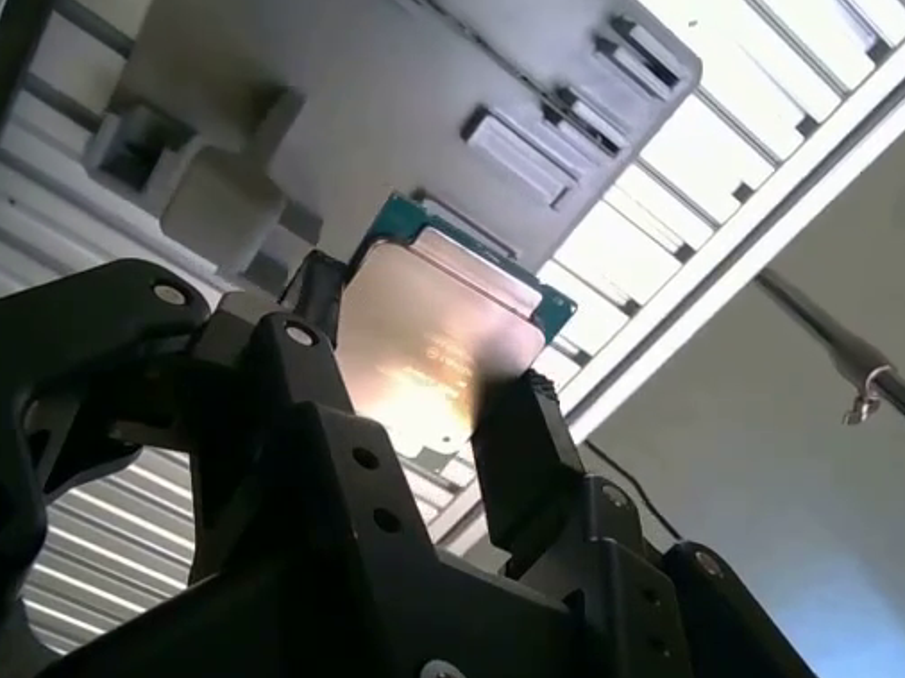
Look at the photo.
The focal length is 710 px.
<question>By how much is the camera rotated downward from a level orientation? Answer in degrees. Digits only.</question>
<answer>59</answer>
